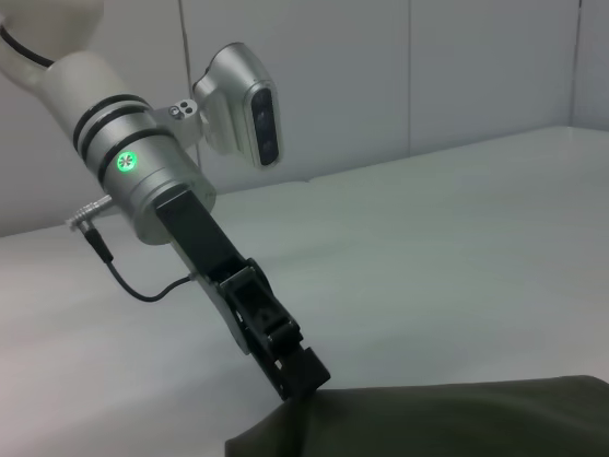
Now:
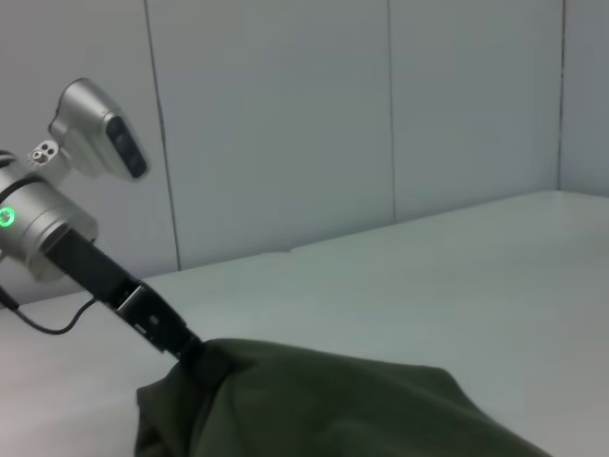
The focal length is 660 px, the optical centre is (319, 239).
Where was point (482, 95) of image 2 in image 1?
[499, 29]
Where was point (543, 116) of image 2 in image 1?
[559, 52]
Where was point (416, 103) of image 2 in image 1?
[433, 36]
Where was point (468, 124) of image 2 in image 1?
[484, 58]
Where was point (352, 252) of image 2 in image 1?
[369, 182]
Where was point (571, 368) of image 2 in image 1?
[578, 283]
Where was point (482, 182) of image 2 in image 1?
[496, 117]
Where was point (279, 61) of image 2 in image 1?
out of view
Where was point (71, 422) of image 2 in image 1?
[119, 323]
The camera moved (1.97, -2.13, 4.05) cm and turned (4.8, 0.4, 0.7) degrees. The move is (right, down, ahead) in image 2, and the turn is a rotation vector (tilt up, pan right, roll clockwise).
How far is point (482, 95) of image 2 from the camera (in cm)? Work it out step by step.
In image 1: (499, 29)
Lens distortion: small
Corrected for the turn = (499, 29) rotated by (-4.8, -0.4, -0.7) degrees = (488, 87)
Shift in y = 87 - 95 = -8 px, too small to triangulate
Depth ≈ 115.9 cm
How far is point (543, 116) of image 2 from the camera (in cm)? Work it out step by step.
In image 1: (559, 52)
Lens distortion: small
Corrected for the turn = (559, 52) rotated by (-4.8, -0.4, -0.7) degrees = (547, 108)
Shift in y = 108 - 116 = -8 px, too small to triangulate
Depth ≈ 123.5 cm
